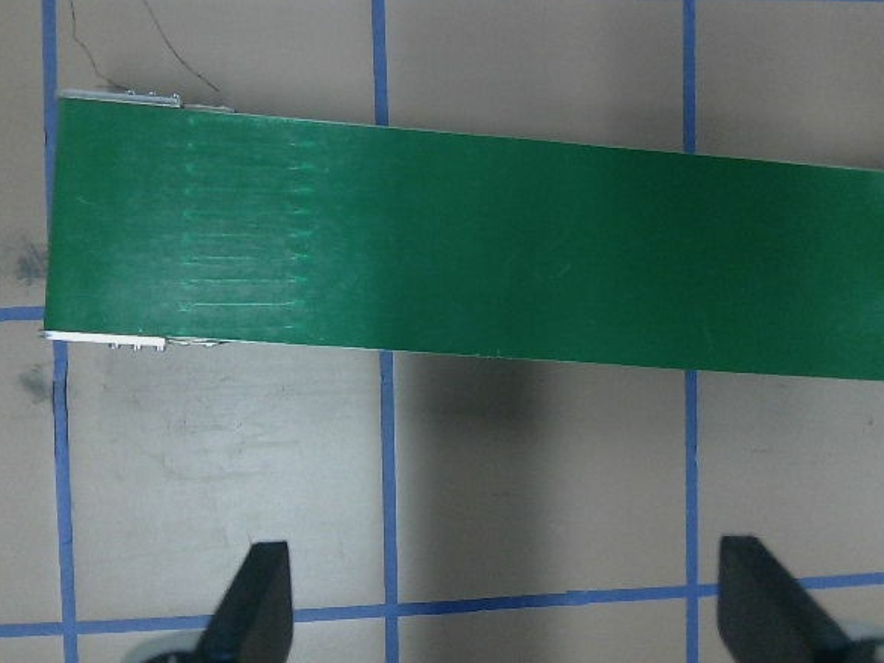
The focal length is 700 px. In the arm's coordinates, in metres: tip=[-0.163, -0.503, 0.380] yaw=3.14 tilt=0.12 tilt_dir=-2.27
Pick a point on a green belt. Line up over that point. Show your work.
Green belt: at (206, 224)
Spot straight below the gripper: (423, 370)
Error right in the picture ≈ -0.144 m
Error up in the picture ≈ 0.107 m
Picture right, in the arm's axes = (cos(yaw), sin(yaw)) = (cos(3.14), sin(3.14)) = (-1.000, 0.002)
Picture up, in the arm's axes = (-sin(yaw), cos(yaw)) = (-0.002, -1.000)
Move = error right × picture right + error up × picture up = -0.144 × (-1.000, 0.002) + 0.107 × (-0.002, -1.000) = (0.144, -0.107) m
Target = tip + move = (-0.163, -0.503) + (0.144, -0.107) = (-0.019, -0.610) m
Length of the move = √(0.144² + (-0.107)²) = 0.179 m
Lined up already (within 0.02 m)? 0.179 ≥ 0.02, so no
